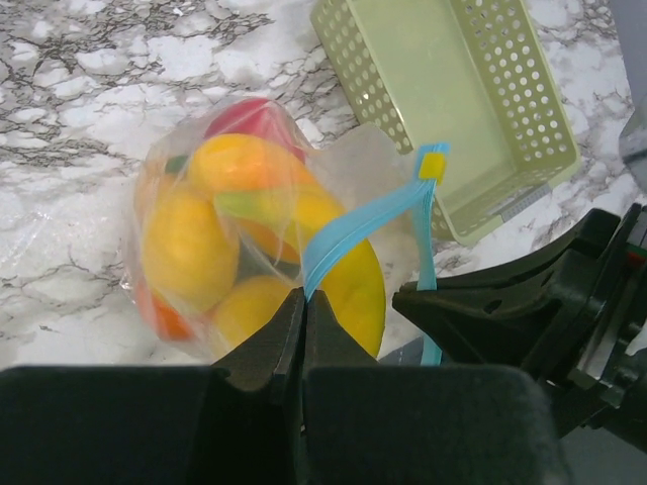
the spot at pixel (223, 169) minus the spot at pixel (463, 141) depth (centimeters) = -26
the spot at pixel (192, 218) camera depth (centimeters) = 24
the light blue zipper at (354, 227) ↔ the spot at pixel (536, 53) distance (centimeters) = 42
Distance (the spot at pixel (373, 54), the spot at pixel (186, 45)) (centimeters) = 18
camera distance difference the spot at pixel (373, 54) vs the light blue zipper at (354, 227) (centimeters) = 21
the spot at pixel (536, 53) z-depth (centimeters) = 44
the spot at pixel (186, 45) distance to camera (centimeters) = 37
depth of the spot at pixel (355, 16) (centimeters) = 35
